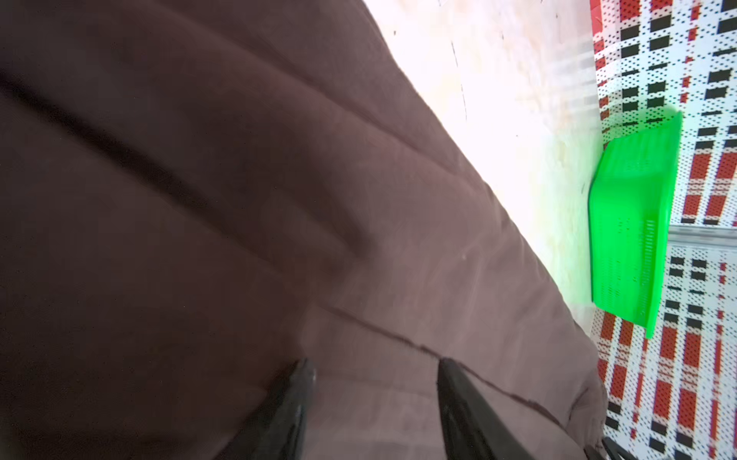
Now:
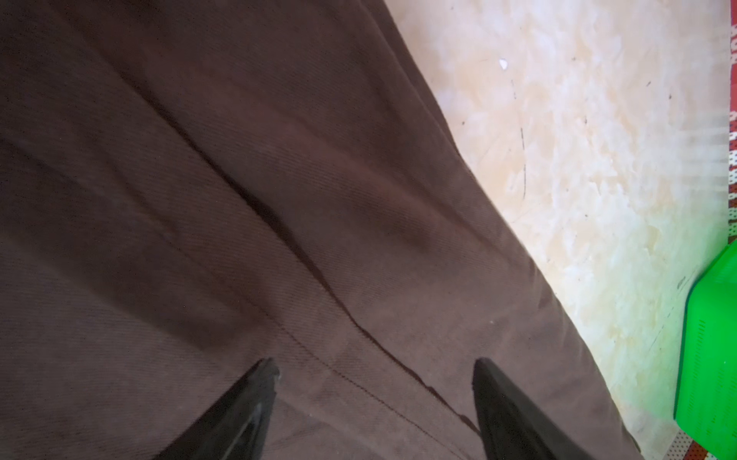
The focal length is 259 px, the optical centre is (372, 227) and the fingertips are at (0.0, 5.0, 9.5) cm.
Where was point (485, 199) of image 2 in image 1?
[436, 121]
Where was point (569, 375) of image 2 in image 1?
[531, 288]
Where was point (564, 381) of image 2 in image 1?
[529, 295]
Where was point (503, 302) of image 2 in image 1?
[472, 232]
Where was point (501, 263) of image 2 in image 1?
[466, 188]
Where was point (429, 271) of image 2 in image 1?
[400, 211]
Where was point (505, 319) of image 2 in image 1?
[475, 250]
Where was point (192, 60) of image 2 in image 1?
out of view
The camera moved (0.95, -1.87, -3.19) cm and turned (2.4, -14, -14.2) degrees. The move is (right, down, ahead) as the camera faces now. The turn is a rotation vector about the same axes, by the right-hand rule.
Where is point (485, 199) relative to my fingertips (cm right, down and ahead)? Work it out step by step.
In image 1: (436, 121)
Lens distortion: small, but non-square pixels can throw off triangulation
Depth by eye ≈ 16.3 cm
Right of the camera = (x - centre x) · depth / focal length = (485 - 372) · 16.3 / 259 = 7.1 cm
Down from the camera = (y - centre y) · depth / focal length = (199 - 227) · 16.3 / 259 = -1.8 cm
From the fingertips = (right, down, depth) - fingertips = (7.1, -1.8, 16.3) - (0.0, 5.0, 9.5) = (7.1, -6.8, 6.8) cm
Would closing now pinch that exact spot? no
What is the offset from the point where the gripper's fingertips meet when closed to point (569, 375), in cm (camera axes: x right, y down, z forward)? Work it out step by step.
In image 1: (531, 288)
Lens distortion: small
With the camera's turn undone = (531, 288) rotated by (-2.4, 14, 14.2) degrees = (611, 368)
Shift in x = 611 - 569 = 42 px
Pixels from centre = 611 - 372 = 239 px
Depth = (focal length · move right - pixels from centre · move ahead) / shift = (259 · 0.95 - 239 · (-3.19)) / 42 = (246.05 - (-762.41)) / 42 = 1008.46 / 42 = 24.0 cm
Right of the camera ≈ 18.3 cm
Down from the camera ≈ 12.9 cm
From the fingertips = (right, down, depth) - fingertips = (18.3, 12.9, 24.0) - (0.0, 5.0, 9.5) = (18.3, 7.9, 14.5) cm
Would closing now pinch that exact spot? no
